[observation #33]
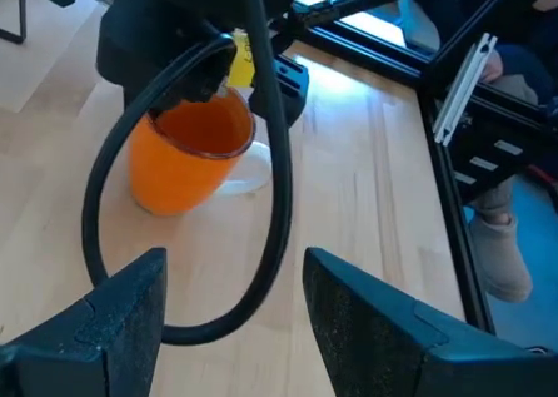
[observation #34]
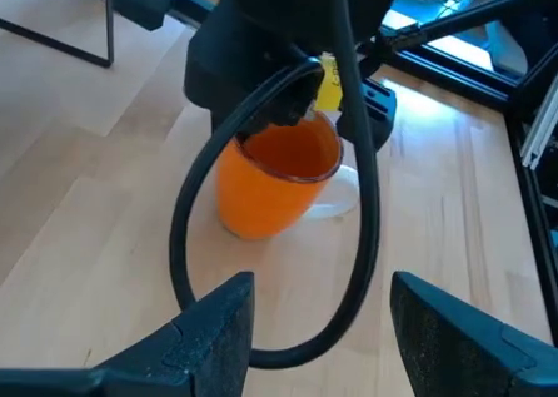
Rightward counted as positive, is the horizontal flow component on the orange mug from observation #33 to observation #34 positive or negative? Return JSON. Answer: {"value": "positive"}
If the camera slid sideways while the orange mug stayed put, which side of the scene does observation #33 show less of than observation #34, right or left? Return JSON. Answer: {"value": "left"}
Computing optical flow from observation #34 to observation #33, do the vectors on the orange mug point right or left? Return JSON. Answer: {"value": "left"}
